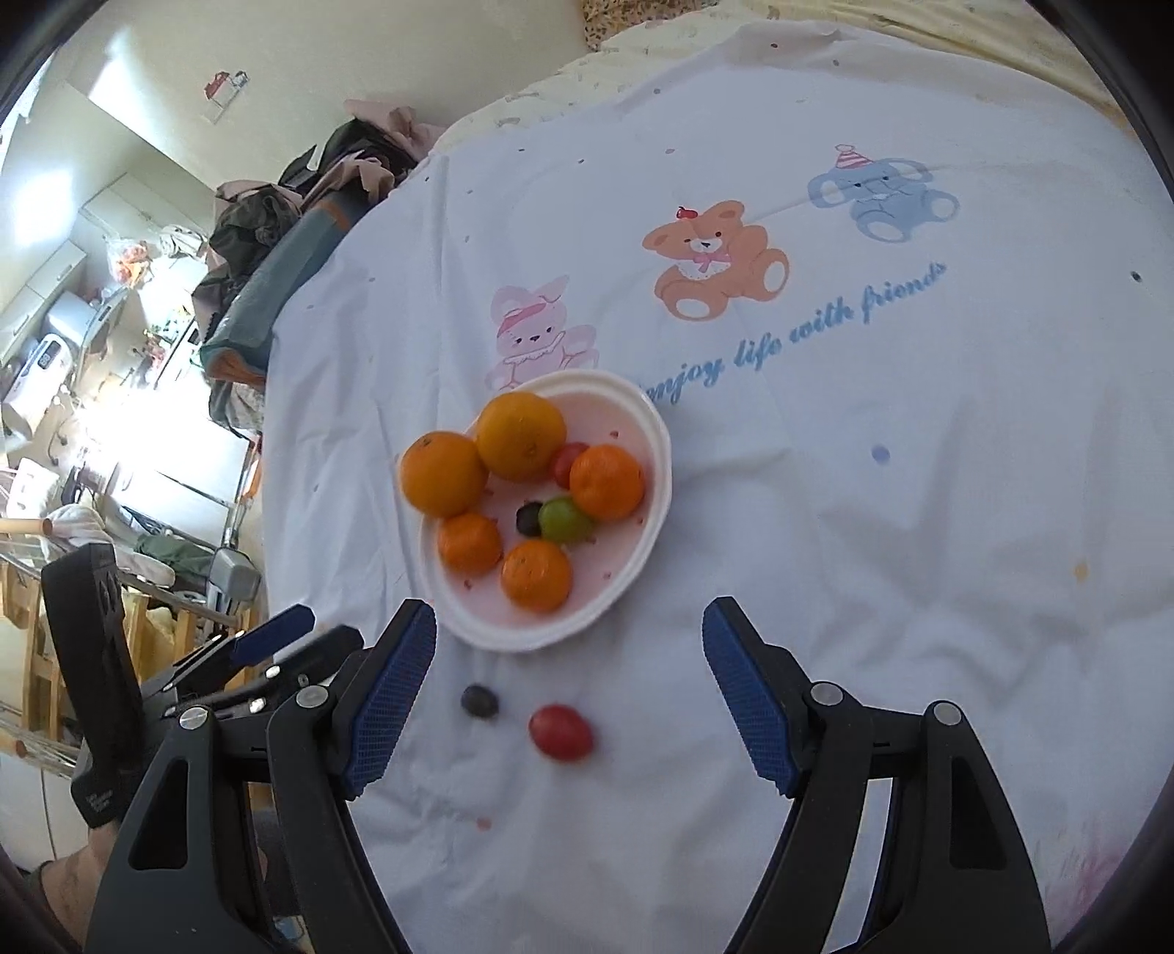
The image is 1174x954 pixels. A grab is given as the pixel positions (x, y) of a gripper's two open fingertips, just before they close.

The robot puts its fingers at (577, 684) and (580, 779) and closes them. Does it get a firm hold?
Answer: Yes

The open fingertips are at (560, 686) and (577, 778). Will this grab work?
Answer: Yes

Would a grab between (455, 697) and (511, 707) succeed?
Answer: Yes

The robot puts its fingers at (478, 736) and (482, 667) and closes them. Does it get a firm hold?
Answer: Yes

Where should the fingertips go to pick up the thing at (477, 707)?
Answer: [[479, 733], [484, 670]]

